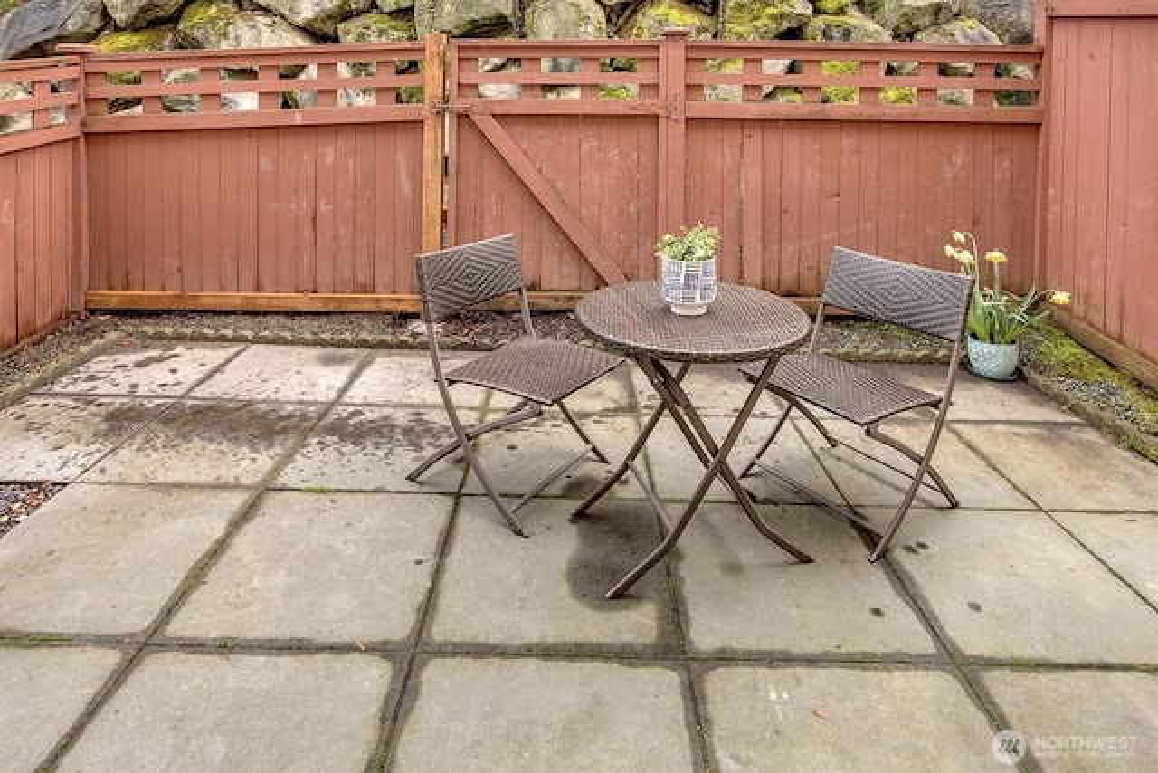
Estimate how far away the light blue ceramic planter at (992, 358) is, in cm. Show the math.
Edges: (966, 355), (1019, 355)
Real span ~ 26.9 cm
Span in pixels = 1019 - 966 = 53 px
Focal length ~ 820 px
Depth = focal length * real span / span in pixels = 820 * 26.9 / 53 = 416.2 cm
